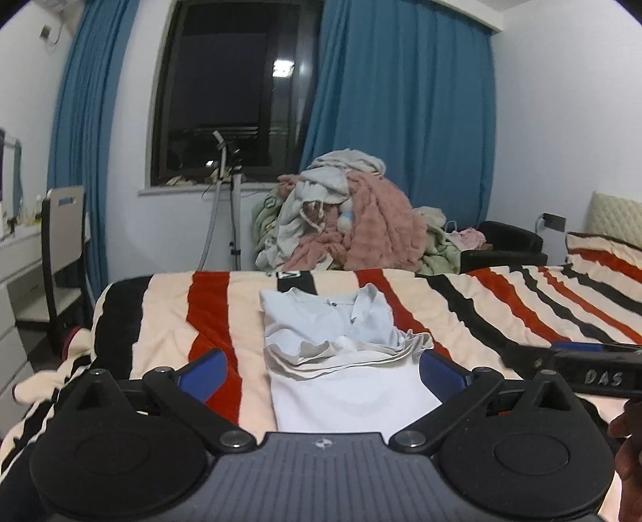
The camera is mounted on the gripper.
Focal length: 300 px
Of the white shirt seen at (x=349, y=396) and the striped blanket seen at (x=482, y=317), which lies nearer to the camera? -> The white shirt, by the look of it.
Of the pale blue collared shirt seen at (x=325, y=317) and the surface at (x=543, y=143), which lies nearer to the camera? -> The pale blue collared shirt seen at (x=325, y=317), by the look of it.
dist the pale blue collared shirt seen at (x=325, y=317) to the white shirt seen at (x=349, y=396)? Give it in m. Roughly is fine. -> My estimate is 0.17 m.
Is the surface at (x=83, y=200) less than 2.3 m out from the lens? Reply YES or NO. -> YES
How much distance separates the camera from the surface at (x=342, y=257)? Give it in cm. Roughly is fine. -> The camera is 137 cm from the surface at (x=342, y=257).
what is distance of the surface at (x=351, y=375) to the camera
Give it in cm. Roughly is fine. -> The surface at (x=351, y=375) sits about 42 cm away.
